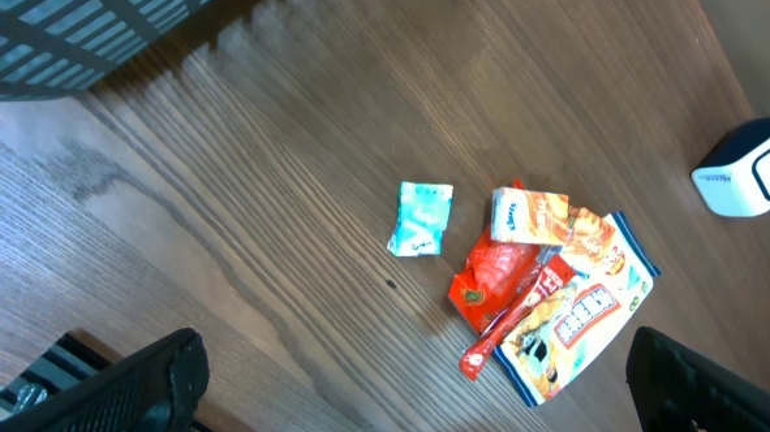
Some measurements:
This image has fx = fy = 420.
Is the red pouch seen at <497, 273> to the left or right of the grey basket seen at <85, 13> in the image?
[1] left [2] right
[2] right
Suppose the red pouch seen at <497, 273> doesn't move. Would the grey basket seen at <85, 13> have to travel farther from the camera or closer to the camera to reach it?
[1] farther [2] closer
[1] farther
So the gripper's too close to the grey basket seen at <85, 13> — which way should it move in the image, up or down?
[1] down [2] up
[1] down
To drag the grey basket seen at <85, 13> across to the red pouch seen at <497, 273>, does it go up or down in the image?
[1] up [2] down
[2] down
